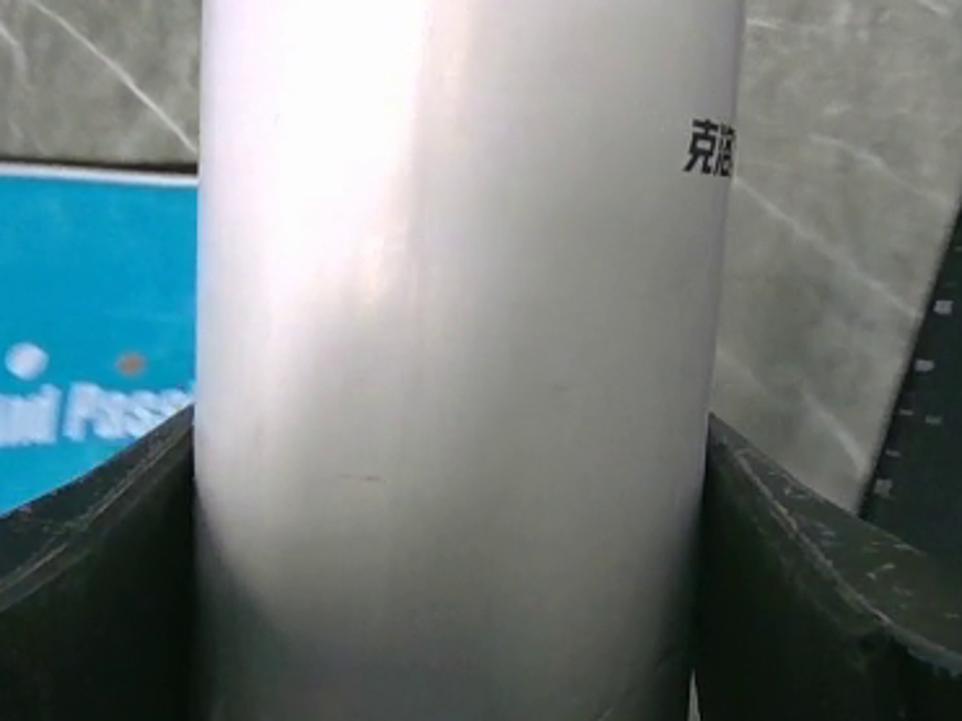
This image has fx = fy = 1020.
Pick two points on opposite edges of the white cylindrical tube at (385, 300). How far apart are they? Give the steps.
Real span ≈ 5.4 cm
Edge pixels: (202, 297), (717, 306)
Apparent span = √((717 - 202)² + (306 - 297)²) = 515 px
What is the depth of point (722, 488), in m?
0.115
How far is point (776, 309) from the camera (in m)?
0.334
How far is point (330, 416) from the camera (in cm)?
9.5
